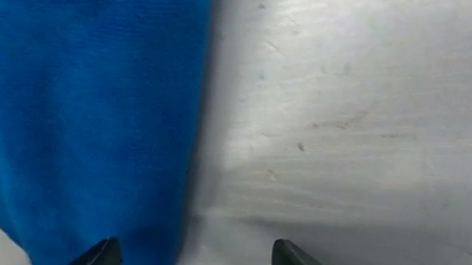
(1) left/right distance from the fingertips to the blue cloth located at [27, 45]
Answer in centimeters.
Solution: left 4.7 centimeters
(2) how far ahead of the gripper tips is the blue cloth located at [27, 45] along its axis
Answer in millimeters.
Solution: 32 millimeters
